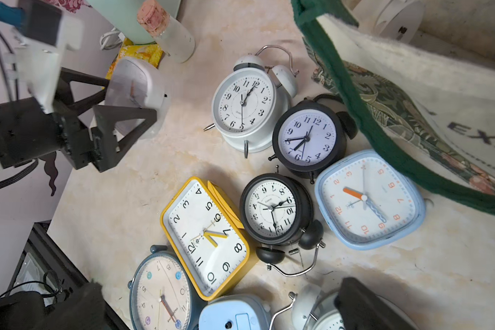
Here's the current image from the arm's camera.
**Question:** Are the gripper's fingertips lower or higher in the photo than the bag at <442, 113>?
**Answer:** Lower.

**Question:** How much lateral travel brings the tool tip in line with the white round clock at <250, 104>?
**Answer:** Right by 4.0 cm.

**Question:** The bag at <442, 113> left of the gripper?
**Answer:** No.

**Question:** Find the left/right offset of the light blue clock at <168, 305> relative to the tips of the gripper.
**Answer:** Left by 8.0 cm.

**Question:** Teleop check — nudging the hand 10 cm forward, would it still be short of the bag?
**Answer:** No.

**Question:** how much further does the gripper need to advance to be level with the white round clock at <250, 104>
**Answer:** Approx. 29.0 cm.

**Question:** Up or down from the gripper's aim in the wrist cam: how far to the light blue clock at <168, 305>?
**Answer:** Down by 25.7 cm.

